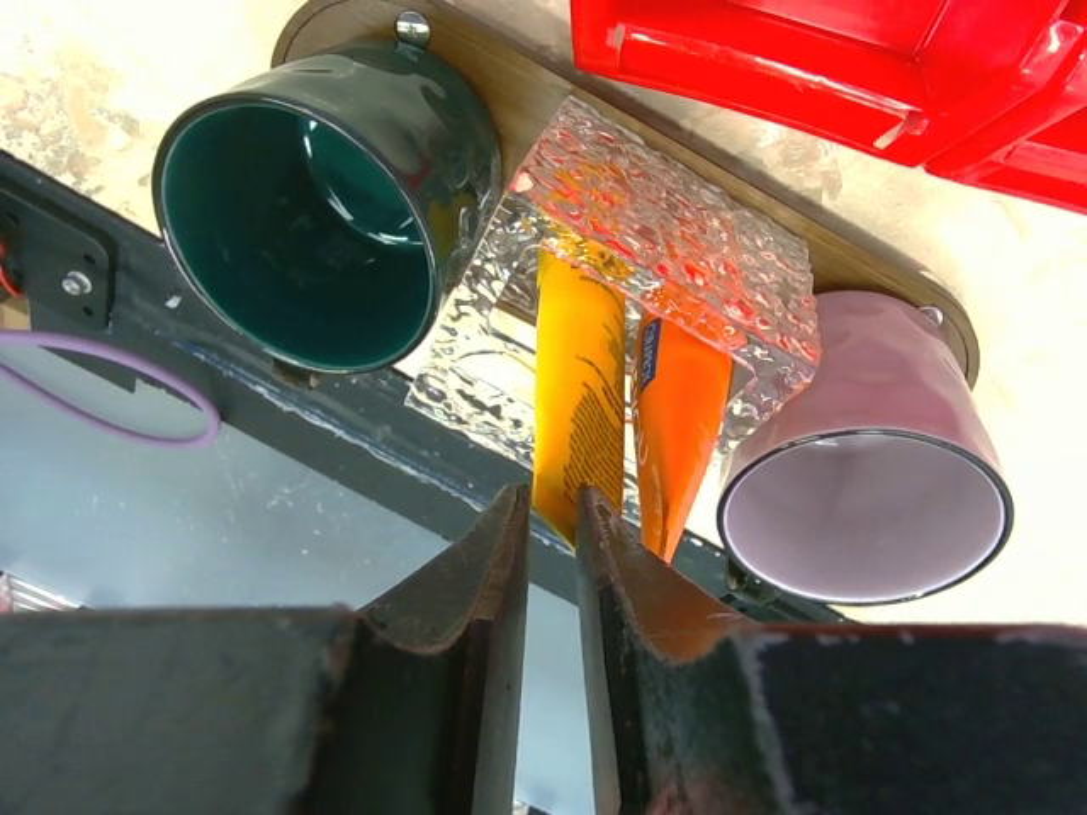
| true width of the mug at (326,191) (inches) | 4 |
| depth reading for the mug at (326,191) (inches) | 10 |
